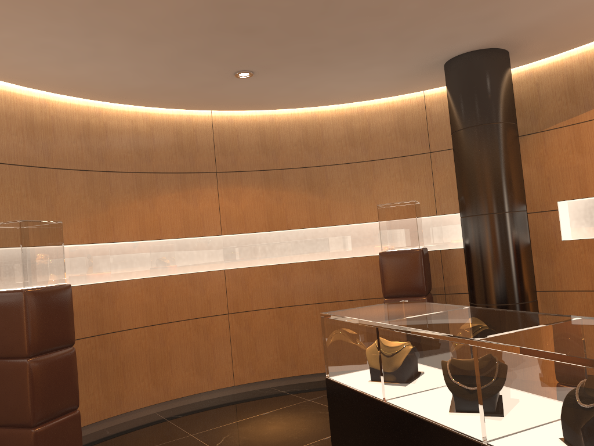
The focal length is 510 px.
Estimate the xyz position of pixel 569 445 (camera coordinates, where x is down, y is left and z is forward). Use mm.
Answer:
(658, -808, 1526)

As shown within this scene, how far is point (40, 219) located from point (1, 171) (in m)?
0.54

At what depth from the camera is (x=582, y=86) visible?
5.07 m

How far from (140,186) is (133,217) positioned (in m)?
0.36

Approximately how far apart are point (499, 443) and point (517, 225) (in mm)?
3322

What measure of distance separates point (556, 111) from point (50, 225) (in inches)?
192

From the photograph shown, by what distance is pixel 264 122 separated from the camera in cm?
629

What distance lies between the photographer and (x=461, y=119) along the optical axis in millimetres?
4920

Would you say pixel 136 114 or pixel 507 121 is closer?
pixel 507 121

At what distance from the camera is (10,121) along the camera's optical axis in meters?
4.65

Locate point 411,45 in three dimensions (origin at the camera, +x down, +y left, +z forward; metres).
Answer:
(-1.57, -1.01, 4.55)

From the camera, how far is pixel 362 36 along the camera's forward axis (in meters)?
4.27

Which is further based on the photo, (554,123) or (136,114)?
(136,114)

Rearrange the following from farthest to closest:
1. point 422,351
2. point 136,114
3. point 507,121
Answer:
point 136,114 > point 507,121 > point 422,351

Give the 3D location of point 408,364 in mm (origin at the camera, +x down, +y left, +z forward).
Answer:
(620, -485, 2247)

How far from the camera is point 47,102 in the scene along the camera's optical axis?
4.99m

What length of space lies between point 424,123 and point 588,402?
4974 mm

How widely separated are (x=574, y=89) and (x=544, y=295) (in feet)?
6.95

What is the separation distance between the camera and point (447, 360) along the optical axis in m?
2.00

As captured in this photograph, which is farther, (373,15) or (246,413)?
(246,413)

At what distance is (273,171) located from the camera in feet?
20.6

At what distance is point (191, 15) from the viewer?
11.9 ft

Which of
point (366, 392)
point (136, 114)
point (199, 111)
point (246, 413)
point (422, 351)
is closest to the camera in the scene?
point (422, 351)
